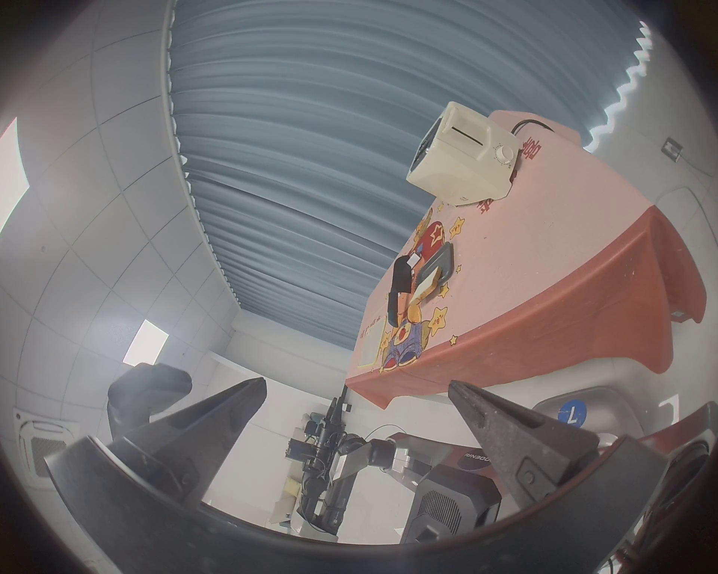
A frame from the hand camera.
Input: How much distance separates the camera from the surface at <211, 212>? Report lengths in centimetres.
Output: The depth is 174.2 centimetres.
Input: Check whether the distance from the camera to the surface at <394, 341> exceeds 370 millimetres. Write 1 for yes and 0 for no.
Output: 1
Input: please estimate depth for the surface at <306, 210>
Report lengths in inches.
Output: Roughly 57.1 inches.
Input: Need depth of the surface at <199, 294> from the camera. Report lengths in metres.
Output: That's 2.415 metres.
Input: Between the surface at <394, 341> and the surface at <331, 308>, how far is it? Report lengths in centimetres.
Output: 224.5 centimetres
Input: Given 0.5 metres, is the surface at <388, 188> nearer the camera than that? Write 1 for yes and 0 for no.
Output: 0
